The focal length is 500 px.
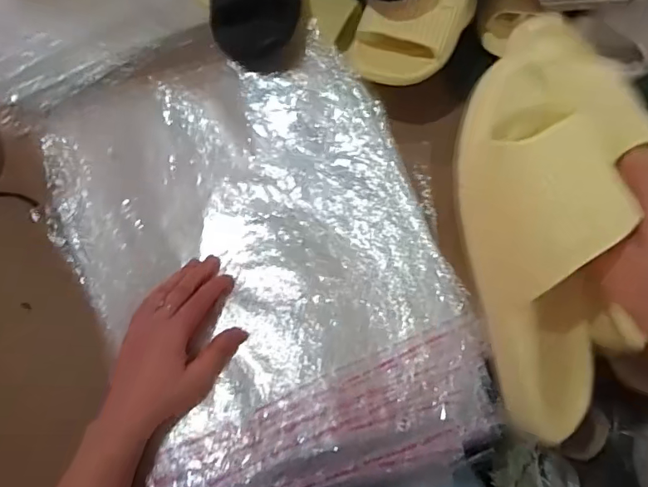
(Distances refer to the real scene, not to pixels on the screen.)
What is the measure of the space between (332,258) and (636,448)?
0.46 metres

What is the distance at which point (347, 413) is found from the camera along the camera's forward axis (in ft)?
1.54

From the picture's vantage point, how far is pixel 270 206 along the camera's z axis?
537 mm

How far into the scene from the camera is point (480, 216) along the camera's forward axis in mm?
293

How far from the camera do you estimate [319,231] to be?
52.6 cm

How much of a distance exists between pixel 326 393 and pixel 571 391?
0.21 metres

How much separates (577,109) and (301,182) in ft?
0.97

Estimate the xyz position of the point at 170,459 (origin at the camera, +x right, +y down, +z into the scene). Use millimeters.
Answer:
(-137, 193, 456)

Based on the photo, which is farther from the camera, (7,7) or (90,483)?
(7,7)

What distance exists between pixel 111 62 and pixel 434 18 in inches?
14.91

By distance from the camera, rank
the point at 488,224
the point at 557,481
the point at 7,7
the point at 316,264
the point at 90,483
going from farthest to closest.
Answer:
the point at 557,481 > the point at 7,7 > the point at 316,264 > the point at 90,483 > the point at 488,224

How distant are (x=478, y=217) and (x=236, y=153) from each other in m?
0.33

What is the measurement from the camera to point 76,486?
42.5cm

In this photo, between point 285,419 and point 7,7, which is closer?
point 285,419

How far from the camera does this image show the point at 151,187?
523 mm

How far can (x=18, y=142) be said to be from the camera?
0.56 metres

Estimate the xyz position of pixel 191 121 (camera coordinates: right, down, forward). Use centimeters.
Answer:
(-14.6, -13.4, 54.6)

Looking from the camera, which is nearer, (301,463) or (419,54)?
(301,463)

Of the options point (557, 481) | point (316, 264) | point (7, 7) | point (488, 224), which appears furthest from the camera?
point (557, 481)

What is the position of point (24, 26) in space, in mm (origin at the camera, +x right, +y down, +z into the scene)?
(-367, -266, 601)

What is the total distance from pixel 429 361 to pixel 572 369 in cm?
14.4

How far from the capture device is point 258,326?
49.6 centimetres

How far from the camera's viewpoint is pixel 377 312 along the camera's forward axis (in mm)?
492
